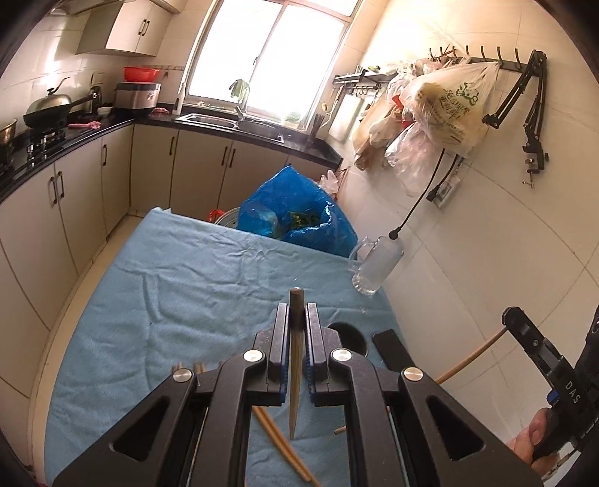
Give me the depth of point (358, 170). Reply in plain English. -> Depth: 1191mm.
Find the depth of point (189, 179). Reply in plain English. -> I'd say 1388mm.
Give me the range from the camera to point (139, 87). Reply in plain English. -> Somewhere near 887mm.
distance from camera to point (231, 205)? Reply in plain English. -> Maybe 1551mm.
i need the depth for point (300, 260)
Reply in plain English. -> Roughly 617mm from the viewpoint.
